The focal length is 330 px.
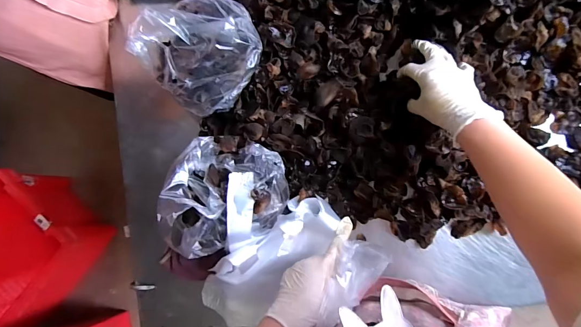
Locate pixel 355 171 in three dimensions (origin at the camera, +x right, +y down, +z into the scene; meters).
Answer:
(0.104, 0.012, 0.521)

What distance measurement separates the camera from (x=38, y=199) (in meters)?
1.198

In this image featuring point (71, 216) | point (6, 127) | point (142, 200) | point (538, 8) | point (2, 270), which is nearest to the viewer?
point (538, 8)

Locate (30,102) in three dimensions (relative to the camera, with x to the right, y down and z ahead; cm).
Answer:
(-112.9, -27.1, 148.7)

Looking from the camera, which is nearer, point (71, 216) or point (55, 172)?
point (71, 216)

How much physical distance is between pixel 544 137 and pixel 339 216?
333 millimetres

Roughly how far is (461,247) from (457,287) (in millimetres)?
64

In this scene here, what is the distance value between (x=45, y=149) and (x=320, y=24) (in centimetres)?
157.0

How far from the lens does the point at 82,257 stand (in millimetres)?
1263

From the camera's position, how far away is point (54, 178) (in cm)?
129.3

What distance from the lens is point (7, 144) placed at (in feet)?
4.803

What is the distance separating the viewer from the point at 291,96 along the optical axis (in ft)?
1.788

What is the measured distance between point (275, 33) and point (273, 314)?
0.417 metres

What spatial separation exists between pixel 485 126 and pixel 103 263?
1.487 meters

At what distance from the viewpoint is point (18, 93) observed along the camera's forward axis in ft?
4.786

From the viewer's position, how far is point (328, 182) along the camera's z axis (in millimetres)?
550

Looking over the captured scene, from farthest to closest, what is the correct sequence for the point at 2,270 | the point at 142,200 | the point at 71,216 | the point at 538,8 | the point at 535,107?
the point at 71,216, the point at 2,270, the point at 142,200, the point at 535,107, the point at 538,8

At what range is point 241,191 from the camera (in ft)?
1.623

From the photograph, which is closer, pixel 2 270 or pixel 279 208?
pixel 279 208

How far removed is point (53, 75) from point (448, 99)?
0.691 metres

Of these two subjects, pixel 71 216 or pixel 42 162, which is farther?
pixel 42 162

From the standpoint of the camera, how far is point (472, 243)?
1.693 ft

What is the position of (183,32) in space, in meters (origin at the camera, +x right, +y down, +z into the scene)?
(-0.158, -0.197, 0.494)
